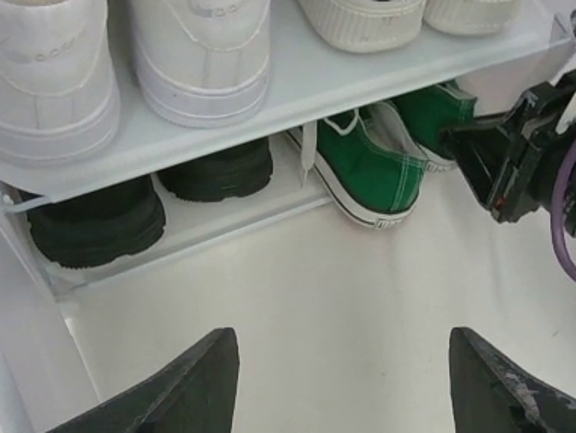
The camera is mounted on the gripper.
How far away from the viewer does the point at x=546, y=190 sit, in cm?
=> Depth: 36.6 centimetres.
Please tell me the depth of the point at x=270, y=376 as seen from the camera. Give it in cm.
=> Maybe 44.2 centimetres.
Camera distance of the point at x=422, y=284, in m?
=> About 0.492 metres from the camera.
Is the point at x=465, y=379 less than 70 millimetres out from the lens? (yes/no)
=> No.
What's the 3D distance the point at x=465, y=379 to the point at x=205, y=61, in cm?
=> I get 21.5 centimetres.
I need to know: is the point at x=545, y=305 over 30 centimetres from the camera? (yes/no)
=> Yes.
